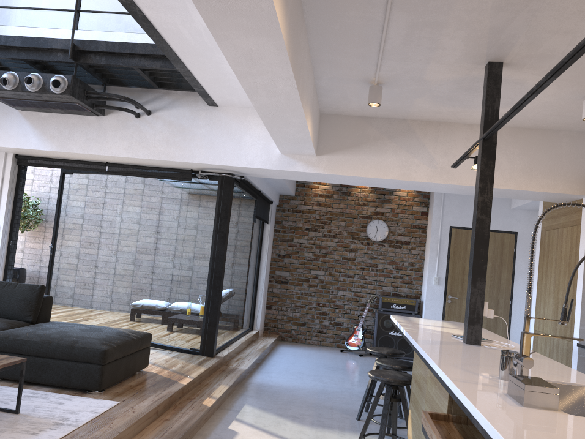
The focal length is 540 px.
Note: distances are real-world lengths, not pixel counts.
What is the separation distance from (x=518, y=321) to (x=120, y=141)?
6.22 meters

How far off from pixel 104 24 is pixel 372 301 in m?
5.71

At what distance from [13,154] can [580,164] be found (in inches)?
240

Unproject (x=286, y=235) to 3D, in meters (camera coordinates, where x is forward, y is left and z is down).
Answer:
(9.10, 0.10, 0.27)

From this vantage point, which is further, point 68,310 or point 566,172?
point 68,310

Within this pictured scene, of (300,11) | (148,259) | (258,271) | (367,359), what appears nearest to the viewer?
(300,11)

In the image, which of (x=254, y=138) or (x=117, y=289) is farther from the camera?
(x=117, y=289)

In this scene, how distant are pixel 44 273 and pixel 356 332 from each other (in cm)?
550

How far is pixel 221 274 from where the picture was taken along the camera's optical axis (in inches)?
237

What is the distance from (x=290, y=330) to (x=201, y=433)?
4991 millimetres

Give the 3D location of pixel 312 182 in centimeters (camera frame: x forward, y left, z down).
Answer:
(913, -34, -62)

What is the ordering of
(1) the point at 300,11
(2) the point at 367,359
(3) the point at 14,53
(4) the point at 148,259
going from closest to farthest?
(1) the point at 300,11 → (3) the point at 14,53 → (4) the point at 148,259 → (2) the point at 367,359

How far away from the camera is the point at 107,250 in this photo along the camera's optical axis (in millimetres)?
6694

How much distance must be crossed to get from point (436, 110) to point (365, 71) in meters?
1.12

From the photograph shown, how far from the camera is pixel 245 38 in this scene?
2708 mm

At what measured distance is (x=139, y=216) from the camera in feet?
21.5

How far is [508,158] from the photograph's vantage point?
17.5 feet

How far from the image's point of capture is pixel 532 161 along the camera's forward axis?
5.30 metres

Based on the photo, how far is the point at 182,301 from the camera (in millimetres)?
6199

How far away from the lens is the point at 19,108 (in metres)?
5.74

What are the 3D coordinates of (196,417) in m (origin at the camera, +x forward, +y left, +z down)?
(4.06, 0.72, 1.49)

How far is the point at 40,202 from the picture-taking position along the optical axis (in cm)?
930

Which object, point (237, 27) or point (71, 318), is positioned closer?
point (237, 27)
